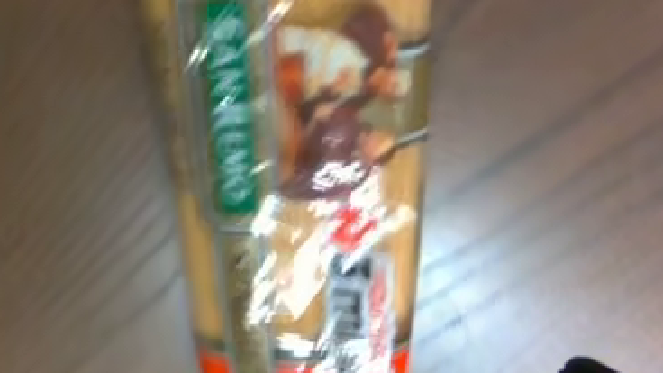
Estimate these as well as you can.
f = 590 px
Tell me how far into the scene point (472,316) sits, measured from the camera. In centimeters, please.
25.4 cm.
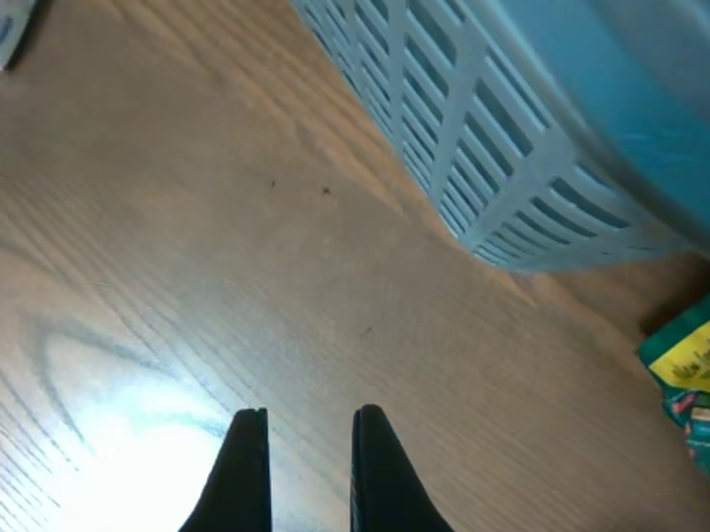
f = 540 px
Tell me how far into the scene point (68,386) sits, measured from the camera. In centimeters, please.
35.4 cm.
